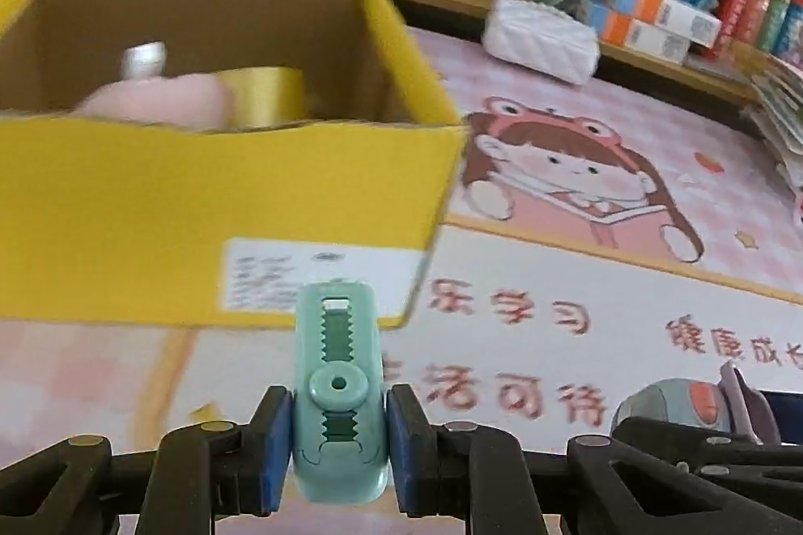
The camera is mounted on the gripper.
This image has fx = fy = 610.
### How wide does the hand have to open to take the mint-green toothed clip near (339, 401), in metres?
Around 0.020 m

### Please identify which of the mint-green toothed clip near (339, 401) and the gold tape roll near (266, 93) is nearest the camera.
The mint-green toothed clip

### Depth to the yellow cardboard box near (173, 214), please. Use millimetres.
Around 236 mm

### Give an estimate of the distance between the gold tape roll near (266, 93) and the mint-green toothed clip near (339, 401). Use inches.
Around 9.1 in

